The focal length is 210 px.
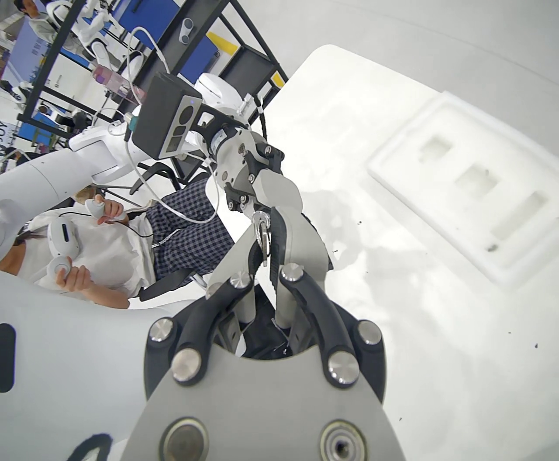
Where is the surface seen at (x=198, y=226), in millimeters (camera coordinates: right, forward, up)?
(-296, 815, -21)

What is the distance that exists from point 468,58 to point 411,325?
4.358 ft

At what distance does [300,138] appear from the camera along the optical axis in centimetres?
57.8

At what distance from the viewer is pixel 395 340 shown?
0.385 meters

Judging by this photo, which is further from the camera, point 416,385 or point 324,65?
point 324,65

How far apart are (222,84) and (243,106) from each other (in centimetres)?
7.2

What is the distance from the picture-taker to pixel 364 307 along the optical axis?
16.67 inches

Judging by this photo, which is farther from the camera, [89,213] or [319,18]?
[319,18]

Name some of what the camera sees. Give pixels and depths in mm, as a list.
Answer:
- silver key [264,238]: 107 mm

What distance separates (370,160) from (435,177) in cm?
13.5

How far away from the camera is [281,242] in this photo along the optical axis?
9.9cm

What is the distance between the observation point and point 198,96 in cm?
17.7

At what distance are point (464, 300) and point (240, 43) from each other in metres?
1.421

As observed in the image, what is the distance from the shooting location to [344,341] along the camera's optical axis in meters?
0.063

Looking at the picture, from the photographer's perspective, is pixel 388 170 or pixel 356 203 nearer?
pixel 388 170

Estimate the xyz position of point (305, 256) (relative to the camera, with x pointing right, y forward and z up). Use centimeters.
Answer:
(1.5, 9.4, -1.6)

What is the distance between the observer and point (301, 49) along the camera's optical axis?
146.5 centimetres

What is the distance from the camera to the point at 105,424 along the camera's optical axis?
0.749ft
